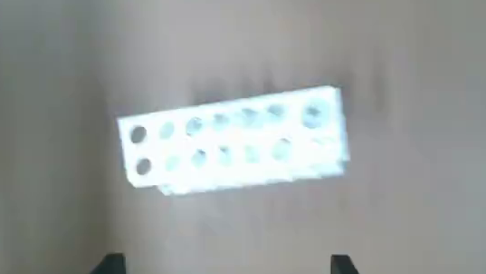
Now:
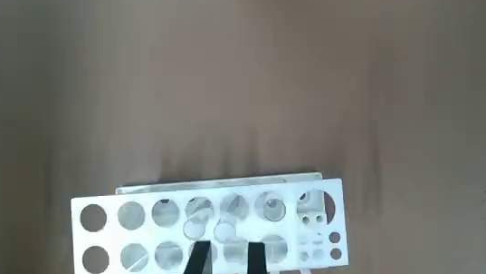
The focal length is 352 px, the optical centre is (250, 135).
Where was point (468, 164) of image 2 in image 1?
[475, 71]
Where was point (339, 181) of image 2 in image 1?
[337, 89]
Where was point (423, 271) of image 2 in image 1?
[429, 172]
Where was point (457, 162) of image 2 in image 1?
[464, 70]
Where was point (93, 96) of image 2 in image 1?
[130, 38]
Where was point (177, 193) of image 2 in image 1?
[201, 109]
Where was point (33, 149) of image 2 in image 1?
[88, 88]
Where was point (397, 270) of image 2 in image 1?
[405, 172]
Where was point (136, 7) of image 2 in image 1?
out of view
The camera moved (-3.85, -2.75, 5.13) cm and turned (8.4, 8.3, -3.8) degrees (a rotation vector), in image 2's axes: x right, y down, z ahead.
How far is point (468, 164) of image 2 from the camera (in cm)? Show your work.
Same point in image 1: (475, 71)
Lens distortion: small
Without the rotation = (475, 71) rotated by (-8.4, -8.3, 3.8) degrees = (408, 138)
Disparity in x = 408 − 468 = -60 px
Pixels from centre = 408 − 250 = 158 px
Depth = (focal length × move right − pixels from centre × move ahead) ÷ disparity = (352 × (-3.85) − 158 × 5.13) ÷ (-60) = (-1355.2 − 810.54) ÷ (-60) = -2165.74 ÷ (-60) = 36.1 cm
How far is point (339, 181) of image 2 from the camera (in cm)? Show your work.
Same point in image 1: (337, 89)
Lens distortion: small
Without the rotation = (337, 89) rotated by (-8.4, -8.3, 3.8) degrees = (285, 145)
Disparity in x = 285 − 339 = -54 px
Pixels from centre = 285 − 250 = 35 px
Depth = (focal length × move right − pixels from centre × move ahead) ÷ disparity = (352 × (-3.85) − 35 × 5.13) ÷ (-54) = (-1355.2 − 179.55) ÷ (-54) = -1534.75 ÷ (-54) = 28.4 cm
